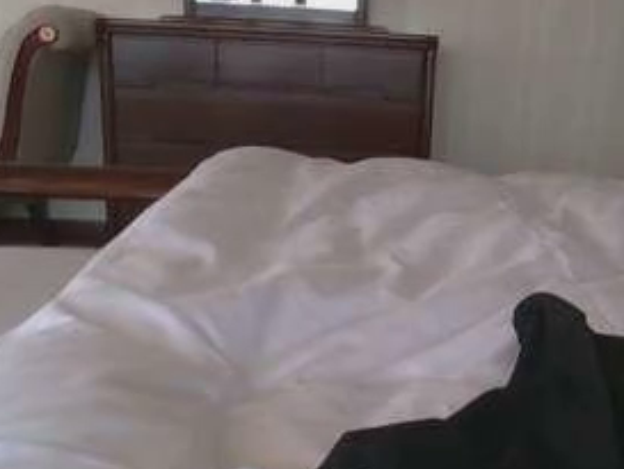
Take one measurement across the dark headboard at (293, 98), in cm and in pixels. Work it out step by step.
Actual span ~ 112.6 cm
Edge pixels: (104, 95), (431, 101)
Span in the image = sqrt((431 - 104)**2 + (101 - 95)**2) = 327 px
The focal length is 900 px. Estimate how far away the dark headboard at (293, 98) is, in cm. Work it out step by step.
Distance from the camera = focal length * actual span / span in the image = 900 * 112.6 / 327 = 309.9 cm
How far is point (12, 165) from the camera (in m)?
1.722
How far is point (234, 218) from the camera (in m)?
1.092
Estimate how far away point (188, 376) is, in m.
0.584
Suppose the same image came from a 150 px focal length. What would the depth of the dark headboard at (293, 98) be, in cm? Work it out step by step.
Distance from the camera = focal length * actual span / span in the image = 150 * 112.6 / 327 = 51.7 cm
